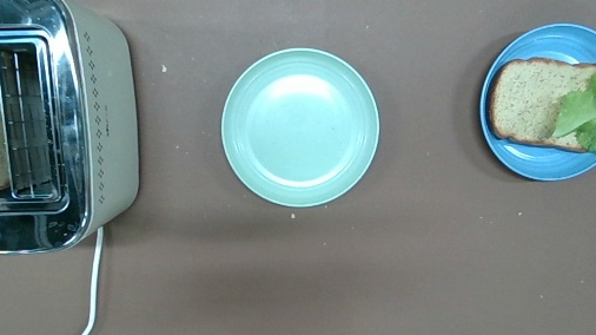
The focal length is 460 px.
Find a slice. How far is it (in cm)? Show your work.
Position in the image: (531, 85)
Edges: (538, 144), (550, 59)
Size in the image = √((550 − 538)² + (144 − 59)²) = 86 px
Physical size ≈ 10.8 cm
Distance from the camera = focal length × physical size / size in the image = 460 × 10.8 / 86 = 57.8 cm
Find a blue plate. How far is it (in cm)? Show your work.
Position in the image: (300, 113)
Edges: (244, 72), (355, 183)
Size in the image = √((355 − 244)² + (183 − 72)²) = 157 px
Physical size ≈ 19.8 cm
Distance from the camera = focal length × physical size / size in the image = 460 × 19.8 / 157 = 58.0 cm
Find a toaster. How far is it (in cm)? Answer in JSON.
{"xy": [52, 60], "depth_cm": 39.9}
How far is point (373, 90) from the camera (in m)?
0.59
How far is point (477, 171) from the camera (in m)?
0.61
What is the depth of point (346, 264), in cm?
63.0
